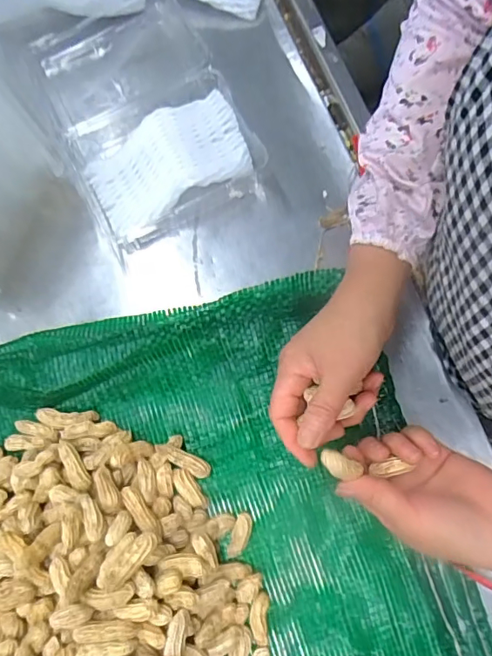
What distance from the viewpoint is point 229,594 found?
0.372m

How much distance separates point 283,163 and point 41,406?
0.335m

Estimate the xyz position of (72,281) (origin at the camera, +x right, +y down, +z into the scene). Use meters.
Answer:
(-0.164, -0.038, 0.485)

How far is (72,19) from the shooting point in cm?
57.7

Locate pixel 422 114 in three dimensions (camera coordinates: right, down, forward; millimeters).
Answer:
(116, -133, 329)

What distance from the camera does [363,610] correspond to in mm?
368

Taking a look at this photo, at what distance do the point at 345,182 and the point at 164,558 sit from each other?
38.7 centimetres

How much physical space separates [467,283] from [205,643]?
0.313 metres

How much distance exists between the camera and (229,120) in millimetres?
497

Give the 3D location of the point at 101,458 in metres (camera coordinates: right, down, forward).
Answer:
(-0.118, 0.113, 0.400)

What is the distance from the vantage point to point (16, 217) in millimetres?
477

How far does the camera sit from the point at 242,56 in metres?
0.563

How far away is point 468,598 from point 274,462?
193 mm

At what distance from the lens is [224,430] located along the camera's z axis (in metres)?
0.428

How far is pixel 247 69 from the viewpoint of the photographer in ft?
1.815

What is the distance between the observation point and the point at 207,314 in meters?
0.408

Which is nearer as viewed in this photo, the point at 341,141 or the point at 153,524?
the point at 153,524

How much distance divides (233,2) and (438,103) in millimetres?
345

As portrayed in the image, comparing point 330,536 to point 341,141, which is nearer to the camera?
point 330,536

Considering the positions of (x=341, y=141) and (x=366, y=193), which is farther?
(x=341, y=141)

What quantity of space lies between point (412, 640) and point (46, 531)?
302mm

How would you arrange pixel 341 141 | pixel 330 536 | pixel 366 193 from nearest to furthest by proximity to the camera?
pixel 366 193 → pixel 330 536 → pixel 341 141

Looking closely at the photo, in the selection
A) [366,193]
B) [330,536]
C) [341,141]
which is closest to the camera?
[366,193]
